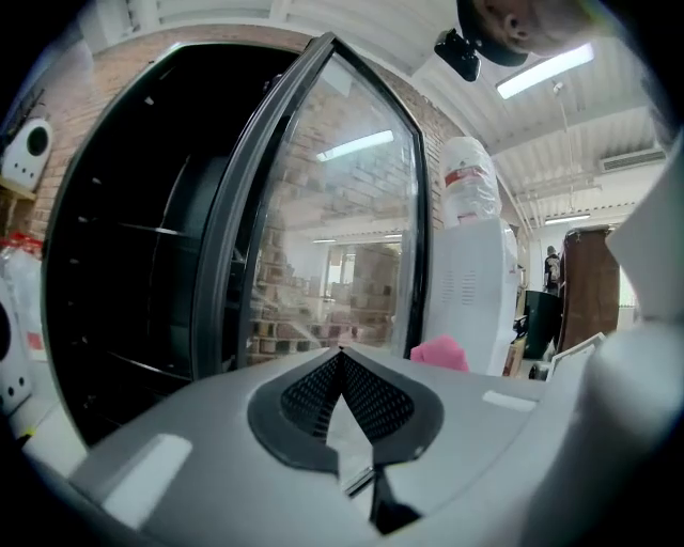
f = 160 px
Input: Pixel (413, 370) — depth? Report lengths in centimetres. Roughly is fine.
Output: 7
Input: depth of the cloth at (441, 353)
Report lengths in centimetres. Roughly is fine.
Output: 15
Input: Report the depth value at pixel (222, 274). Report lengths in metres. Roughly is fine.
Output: 0.09
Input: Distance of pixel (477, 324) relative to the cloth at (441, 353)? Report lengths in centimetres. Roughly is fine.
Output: 43
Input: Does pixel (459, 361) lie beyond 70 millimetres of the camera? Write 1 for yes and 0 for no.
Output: 1
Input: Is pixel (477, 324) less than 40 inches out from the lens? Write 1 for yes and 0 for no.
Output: 1
